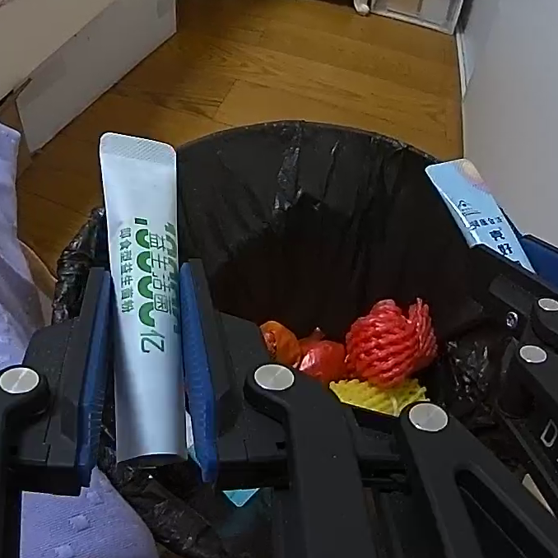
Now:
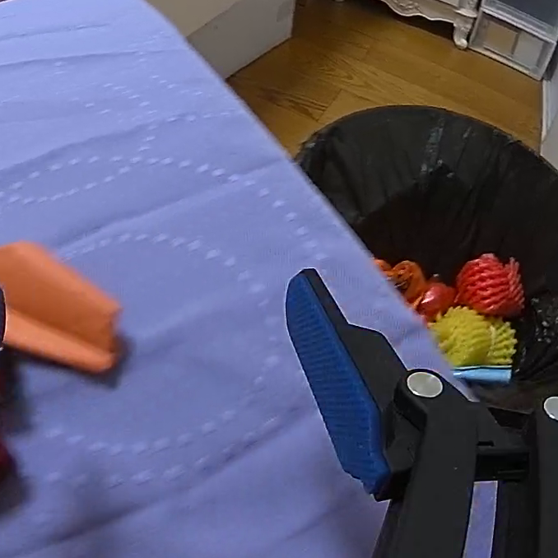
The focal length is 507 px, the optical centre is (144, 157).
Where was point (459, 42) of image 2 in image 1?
[360, 8]
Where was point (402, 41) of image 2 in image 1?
[298, 16]
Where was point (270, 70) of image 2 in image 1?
[156, 71]
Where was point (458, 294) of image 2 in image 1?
[348, 358]
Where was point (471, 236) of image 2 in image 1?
[360, 273]
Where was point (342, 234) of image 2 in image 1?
hidden
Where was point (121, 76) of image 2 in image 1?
out of view
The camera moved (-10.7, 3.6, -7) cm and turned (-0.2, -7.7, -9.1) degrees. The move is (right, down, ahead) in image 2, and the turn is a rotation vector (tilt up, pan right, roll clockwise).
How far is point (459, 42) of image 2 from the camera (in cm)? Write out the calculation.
Same point in image 1: (360, 8)
Lens distortion: too large to triangulate
Depth by eye ≈ 149.1 cm
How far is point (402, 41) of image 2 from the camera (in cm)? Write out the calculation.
Same point in image 1: (298, 16)
Lens distortion: too large to triangulate
Depth by eye ≈ 152.0 cm
